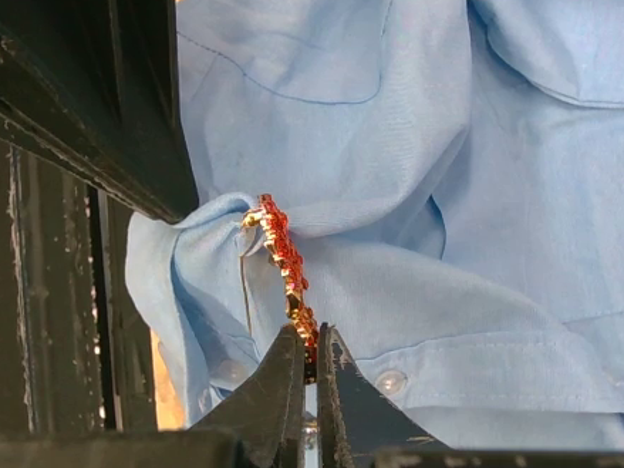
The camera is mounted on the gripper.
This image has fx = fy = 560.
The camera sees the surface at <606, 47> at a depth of 0.260 m.
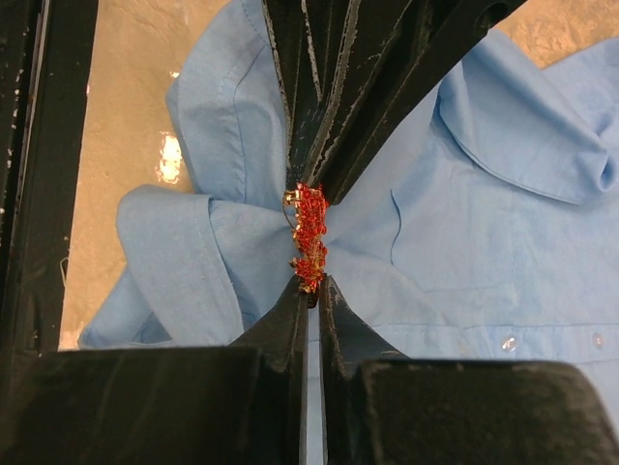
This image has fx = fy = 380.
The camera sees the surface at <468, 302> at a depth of 0.292 m.
